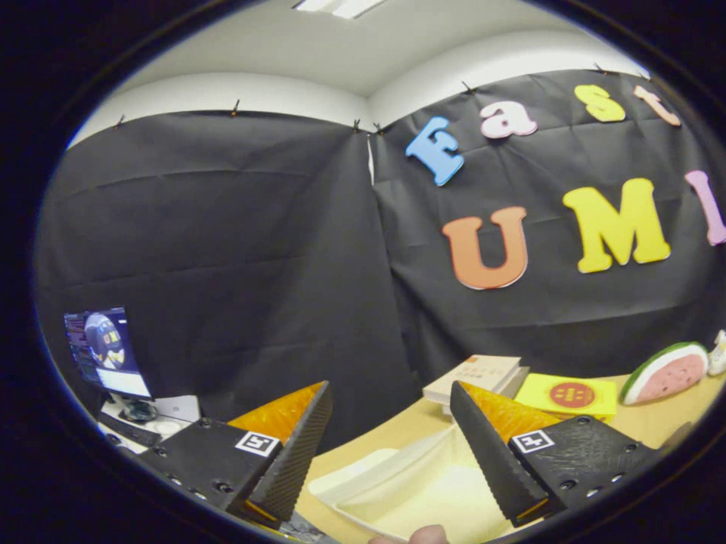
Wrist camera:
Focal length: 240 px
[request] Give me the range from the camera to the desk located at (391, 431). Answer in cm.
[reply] about 52.8 centimeters
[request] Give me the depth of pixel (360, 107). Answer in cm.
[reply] about 134.4 centimeters
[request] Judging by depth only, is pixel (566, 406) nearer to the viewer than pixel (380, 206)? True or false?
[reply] true
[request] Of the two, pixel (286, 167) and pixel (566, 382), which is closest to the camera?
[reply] pixel (566, 382)
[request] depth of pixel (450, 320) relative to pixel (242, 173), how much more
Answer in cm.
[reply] about 16.5 centimeters
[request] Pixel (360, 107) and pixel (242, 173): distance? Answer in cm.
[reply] about 116.1 centimeters
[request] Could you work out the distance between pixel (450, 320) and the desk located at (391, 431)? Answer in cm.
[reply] about 55.8 centimeters
